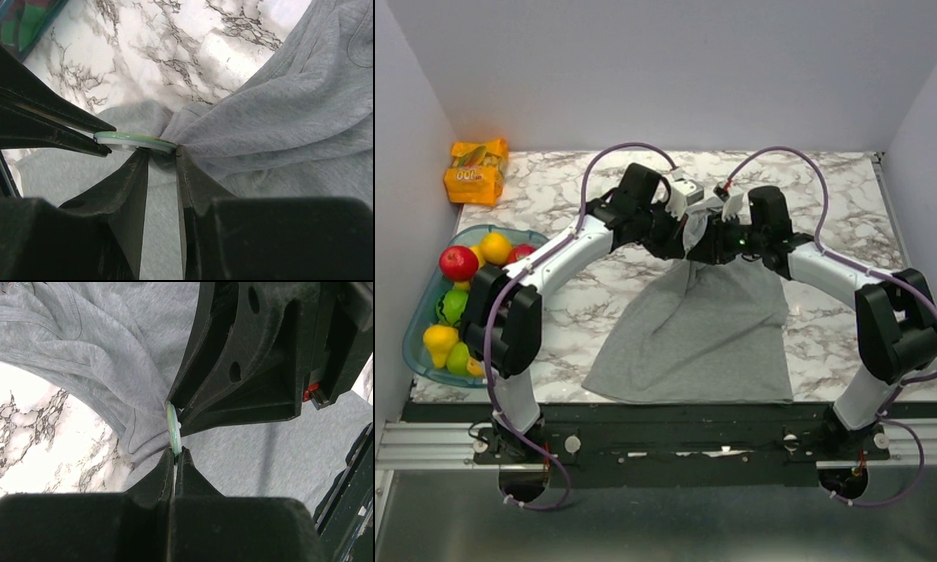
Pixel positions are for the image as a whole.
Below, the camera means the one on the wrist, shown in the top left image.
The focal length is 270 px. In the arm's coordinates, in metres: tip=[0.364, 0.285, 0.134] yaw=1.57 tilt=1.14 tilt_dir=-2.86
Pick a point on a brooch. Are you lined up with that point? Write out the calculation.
Brooch: pixel (135, 140)
Going straight down, the gripper lands at: (161, 151)
Error right in the image ≈ 0.000 m
Error up in the image ≈ 0.004 m
Image right, in the arm's axes = (cos(yaw), sin(yaw)) = (cos(1.57), sin(1.57)) = (0.001, 1.000)
Image up, in the arm's axes = (-sin(yaw), cos(yaw)) = (-1.000, 0.001)
Move = error right × image right + error up × image up = 0.000 × (0.001, 1.000) + 0.004 × (-1.000, 0.001) = (-0.004, 0.000) m
Goal = tip + move = (0.364, 0.285) + (-0.004, 0.000) = (0.360, 0.285) m
Distance to move = √((-0.004)² + 0.000²) = 0.004 m
Lined up (within 0.02 m)? 0.004 < 0.02, so yes
